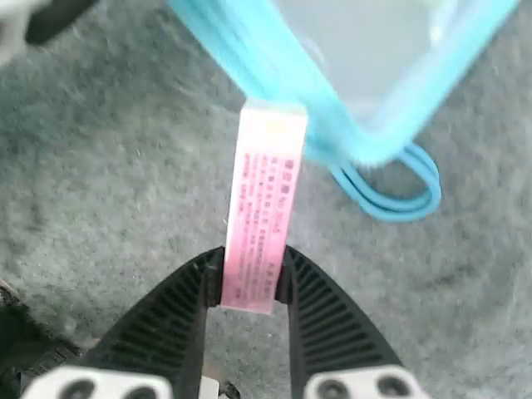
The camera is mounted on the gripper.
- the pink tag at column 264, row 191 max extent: 6.8 cm.
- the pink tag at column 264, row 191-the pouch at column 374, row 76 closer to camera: The pink tag.
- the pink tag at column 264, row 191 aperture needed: 1.9 cm.
